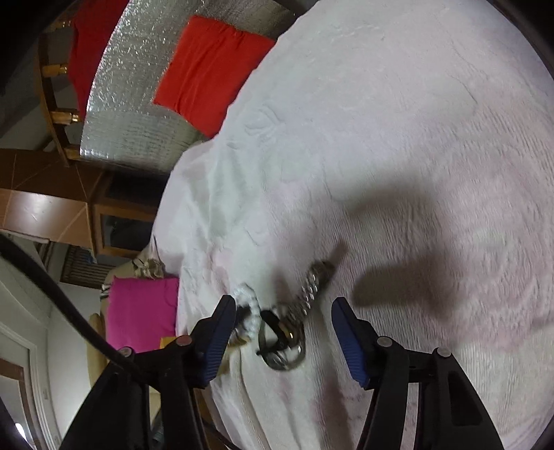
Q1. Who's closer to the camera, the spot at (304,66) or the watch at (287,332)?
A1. The watch at (287,332).

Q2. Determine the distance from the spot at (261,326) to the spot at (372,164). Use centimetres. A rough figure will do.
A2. ~17 cm.

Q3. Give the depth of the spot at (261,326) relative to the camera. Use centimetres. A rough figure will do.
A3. ~20 cm.

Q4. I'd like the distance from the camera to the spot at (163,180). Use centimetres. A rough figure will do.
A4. ~97 cm.

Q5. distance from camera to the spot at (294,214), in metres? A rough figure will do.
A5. ~0.18 m.

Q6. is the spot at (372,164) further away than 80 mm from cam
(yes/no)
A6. Yes.

